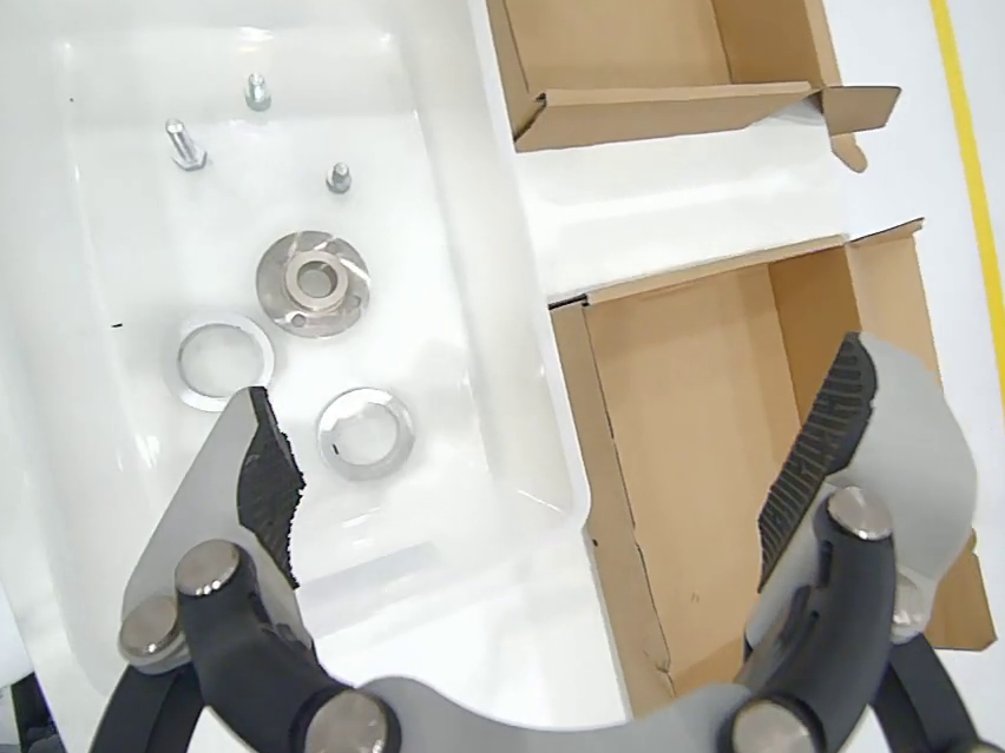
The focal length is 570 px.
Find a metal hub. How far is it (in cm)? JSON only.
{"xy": [313, 283], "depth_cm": 30.7}
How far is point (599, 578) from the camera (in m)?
0.38
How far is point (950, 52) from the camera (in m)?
1.71
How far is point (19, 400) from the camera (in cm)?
18.6
